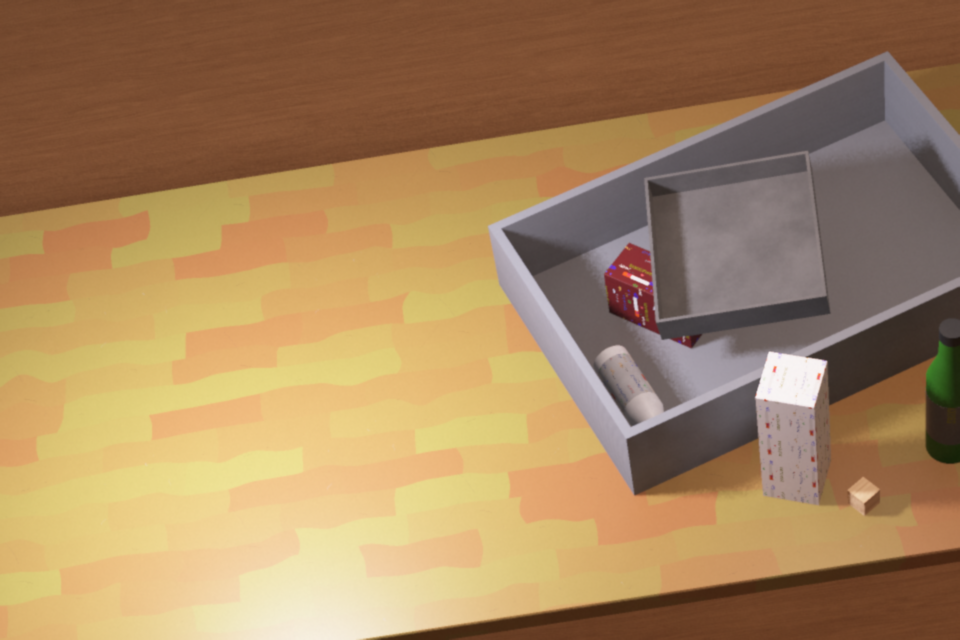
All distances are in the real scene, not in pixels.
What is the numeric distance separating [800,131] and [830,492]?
1.847 feet

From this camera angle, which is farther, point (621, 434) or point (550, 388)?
point (550, 388)

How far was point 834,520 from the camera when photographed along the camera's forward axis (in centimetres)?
313.3

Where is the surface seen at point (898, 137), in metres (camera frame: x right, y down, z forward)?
(0.574, -0.250, 3.511)

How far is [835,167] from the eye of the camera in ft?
11.455

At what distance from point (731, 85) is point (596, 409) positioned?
163.0cm

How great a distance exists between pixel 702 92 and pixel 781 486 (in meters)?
1.673

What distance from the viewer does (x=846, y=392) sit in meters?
3.240

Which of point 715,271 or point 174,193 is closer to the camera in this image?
point 715,271

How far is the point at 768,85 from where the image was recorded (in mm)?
4684

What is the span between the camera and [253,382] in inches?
133.45

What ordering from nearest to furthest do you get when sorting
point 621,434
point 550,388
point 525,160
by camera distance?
point 621,434, point 550,388, point 525,160

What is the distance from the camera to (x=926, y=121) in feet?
11.136

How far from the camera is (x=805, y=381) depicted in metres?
3.020

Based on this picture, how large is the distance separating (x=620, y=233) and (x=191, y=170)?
148.1 centimetres

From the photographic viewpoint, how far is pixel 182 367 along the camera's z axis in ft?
11.226

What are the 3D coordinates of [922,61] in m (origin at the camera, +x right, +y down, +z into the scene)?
(0.808, -0.472, 4.672)
